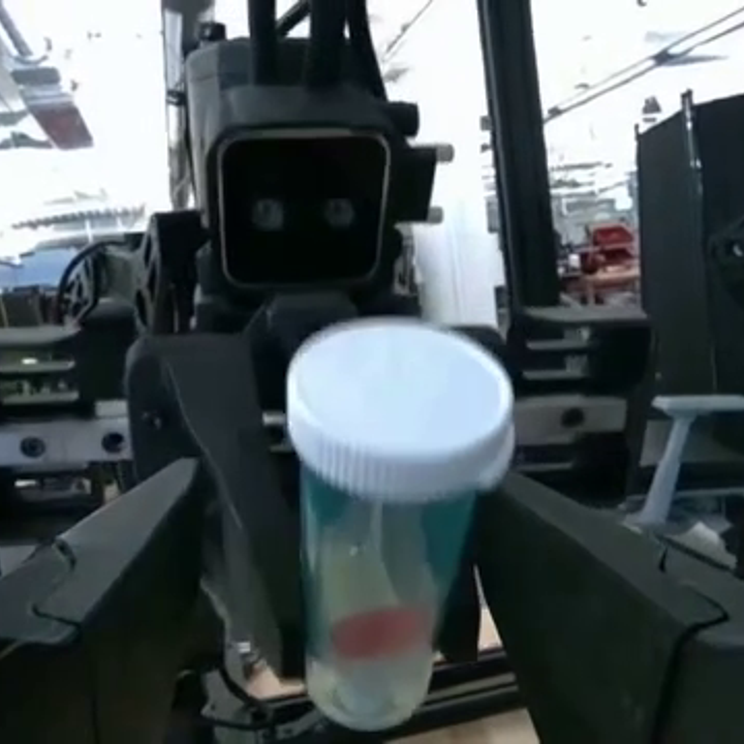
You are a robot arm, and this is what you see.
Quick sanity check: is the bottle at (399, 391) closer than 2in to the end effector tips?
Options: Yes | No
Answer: Yes
